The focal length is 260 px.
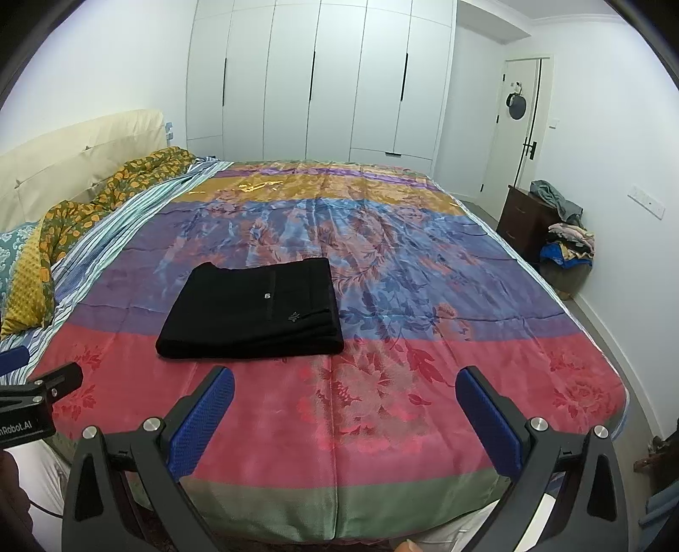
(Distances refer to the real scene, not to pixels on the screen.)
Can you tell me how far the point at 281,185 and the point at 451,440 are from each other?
3.714 ft

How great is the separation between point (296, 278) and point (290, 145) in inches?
82.23

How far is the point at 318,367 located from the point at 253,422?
132 mm

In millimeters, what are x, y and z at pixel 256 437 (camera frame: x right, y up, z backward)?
(-108, -181, -276)

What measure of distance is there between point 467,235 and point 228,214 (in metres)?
0.831

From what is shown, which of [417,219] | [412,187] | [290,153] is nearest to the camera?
[417,219]

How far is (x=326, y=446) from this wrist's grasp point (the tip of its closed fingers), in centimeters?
21.1

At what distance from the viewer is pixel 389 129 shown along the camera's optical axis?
2.014 metres

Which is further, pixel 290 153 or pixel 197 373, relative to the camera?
pixel 290 153

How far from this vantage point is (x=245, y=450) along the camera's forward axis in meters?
0.256

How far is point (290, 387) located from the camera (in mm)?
351

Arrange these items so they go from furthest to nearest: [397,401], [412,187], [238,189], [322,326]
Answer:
[412,187] → [238,189] → [322,326] → [397,401]

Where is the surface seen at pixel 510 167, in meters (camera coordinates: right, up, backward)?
(1.859, 1.382, -2.219)

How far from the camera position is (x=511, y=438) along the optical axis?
2.40 inches

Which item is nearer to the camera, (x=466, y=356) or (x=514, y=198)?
(x=466, y=356)

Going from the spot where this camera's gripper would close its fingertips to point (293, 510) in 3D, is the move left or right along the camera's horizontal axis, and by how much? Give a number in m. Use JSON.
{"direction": "left", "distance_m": 0.055}

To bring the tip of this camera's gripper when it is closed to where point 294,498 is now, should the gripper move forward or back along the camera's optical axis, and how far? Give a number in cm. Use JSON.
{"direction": "forward", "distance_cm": 8.6}

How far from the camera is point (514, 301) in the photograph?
1.818ft

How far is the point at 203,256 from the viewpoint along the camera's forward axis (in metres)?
0.604

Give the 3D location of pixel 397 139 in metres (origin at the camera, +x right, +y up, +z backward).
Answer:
(0.503, 1.407, -2.081)

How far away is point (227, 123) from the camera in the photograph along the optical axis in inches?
72.91

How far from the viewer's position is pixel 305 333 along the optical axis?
0.395 meters

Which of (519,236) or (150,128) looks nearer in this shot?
(150,128)

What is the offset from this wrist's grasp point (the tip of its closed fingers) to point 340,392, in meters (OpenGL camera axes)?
(-0.005, -0.105, -0.222)

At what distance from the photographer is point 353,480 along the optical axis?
9.27 inches

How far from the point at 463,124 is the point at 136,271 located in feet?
10.404

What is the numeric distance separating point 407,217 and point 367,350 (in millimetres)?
611
